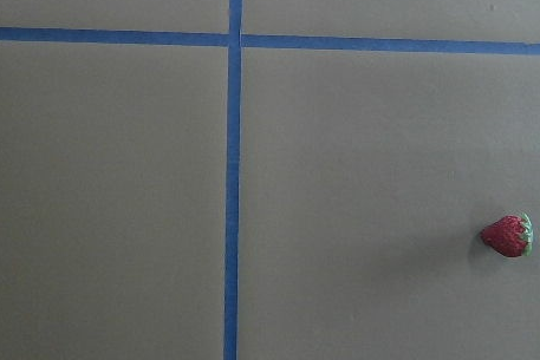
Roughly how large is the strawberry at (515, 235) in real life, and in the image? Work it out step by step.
Actual span ≈ 3.5 cm
Edges: (485, 243), (532, 231)
Span in the image = √((532 - 485)² + (243 - 231)²) = 49 px
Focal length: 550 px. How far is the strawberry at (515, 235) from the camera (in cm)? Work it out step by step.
Depth = focal length · actual span / span in the image = 550 · 3.5 / 49 = 39.3 cm
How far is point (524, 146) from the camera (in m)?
0.441
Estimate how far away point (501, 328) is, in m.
0.433
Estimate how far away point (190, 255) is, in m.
0.414
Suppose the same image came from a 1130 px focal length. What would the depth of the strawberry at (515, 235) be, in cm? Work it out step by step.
Depth = focal length · actual span / span in the image = 1130 · 3.5 / 49 = 80.7 cm
